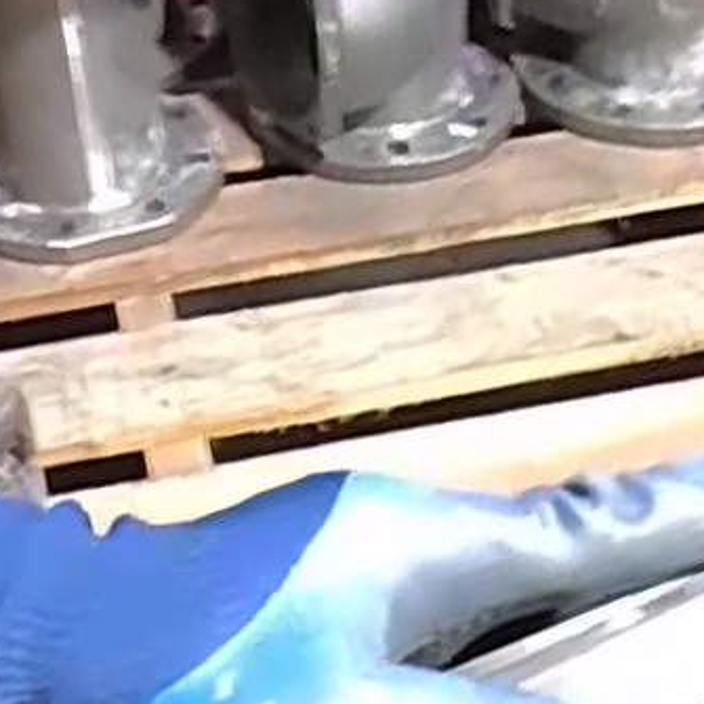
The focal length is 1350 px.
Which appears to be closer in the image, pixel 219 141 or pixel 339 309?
pixel 339 309

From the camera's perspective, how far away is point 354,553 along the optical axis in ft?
0.833

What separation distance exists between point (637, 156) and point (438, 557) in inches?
31.15

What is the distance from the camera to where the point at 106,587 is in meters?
0.260

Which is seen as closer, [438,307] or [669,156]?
[438,307]

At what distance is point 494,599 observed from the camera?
0.266 meters

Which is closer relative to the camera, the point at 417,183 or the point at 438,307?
the point at 438,307

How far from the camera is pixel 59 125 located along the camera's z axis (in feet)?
3.025

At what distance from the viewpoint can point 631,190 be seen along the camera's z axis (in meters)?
0.991

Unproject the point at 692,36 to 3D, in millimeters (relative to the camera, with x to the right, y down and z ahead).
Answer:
(250, -232, 1016)

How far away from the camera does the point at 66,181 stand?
957 mm

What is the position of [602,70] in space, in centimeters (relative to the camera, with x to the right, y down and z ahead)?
(19.1, -21.6, 105.1)

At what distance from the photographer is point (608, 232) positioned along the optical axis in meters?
0.971

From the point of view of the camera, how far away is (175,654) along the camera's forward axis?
24.0 centimetres

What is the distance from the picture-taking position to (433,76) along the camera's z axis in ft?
3.386

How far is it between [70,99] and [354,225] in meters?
0.218

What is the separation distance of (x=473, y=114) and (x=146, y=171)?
0.254 meters

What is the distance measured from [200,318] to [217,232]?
86mm

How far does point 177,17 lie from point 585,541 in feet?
3.145

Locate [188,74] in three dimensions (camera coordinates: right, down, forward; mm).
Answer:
(-140, -237, 1148)

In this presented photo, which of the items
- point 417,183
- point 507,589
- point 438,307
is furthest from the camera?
point 417,183

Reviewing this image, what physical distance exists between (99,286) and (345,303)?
0.575 ft

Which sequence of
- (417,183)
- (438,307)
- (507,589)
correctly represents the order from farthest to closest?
1. (417,183)
2. (438,307)
3. (507,589)
